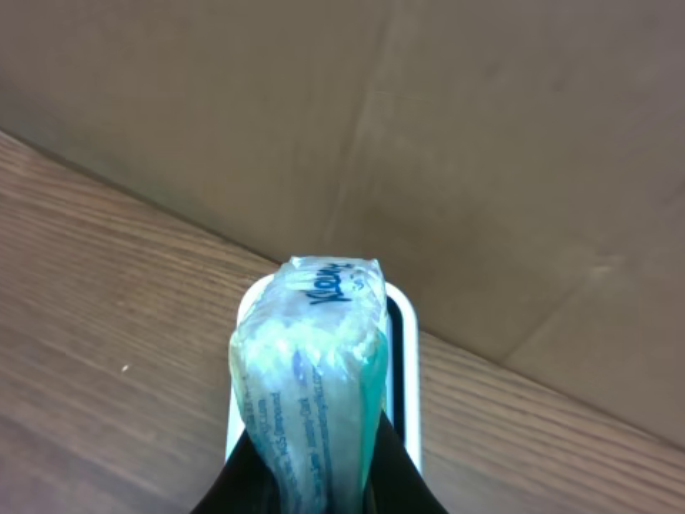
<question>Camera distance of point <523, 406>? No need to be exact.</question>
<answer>About 31 cm.</answer>
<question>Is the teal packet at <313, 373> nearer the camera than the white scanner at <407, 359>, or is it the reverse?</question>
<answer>The teal packet.</answer>
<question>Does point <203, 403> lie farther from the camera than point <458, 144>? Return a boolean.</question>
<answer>True</answer>
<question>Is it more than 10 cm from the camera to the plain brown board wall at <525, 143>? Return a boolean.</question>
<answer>True</answer>
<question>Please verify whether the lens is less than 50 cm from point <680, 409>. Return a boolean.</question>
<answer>True</answer>
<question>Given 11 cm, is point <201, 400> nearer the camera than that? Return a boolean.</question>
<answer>False</answer>
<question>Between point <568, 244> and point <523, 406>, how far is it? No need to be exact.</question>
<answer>About 13 cm.</answer>
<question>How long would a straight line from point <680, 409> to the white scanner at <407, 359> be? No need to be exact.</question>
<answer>About 19 cm.</answer>
